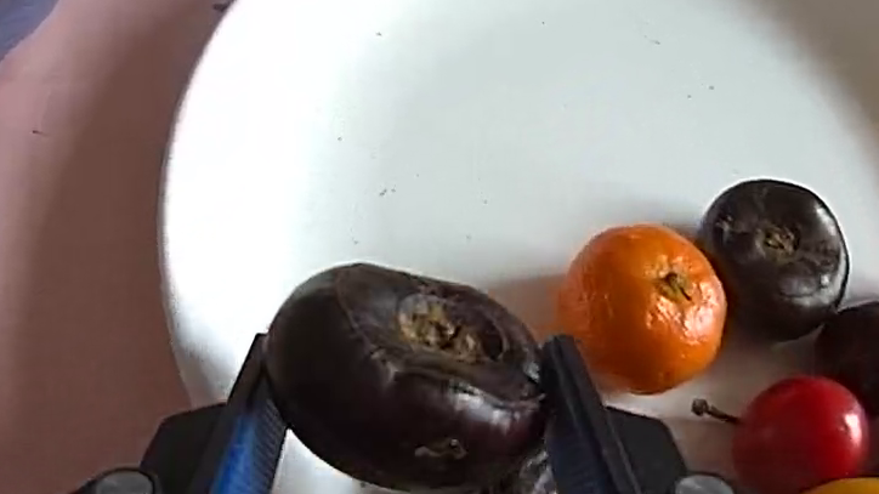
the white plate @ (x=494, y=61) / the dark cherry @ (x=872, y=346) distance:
13.2 cm.
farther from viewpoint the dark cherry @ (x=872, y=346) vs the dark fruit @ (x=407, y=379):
The dark cherry.
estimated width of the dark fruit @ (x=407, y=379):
4.0 cm.
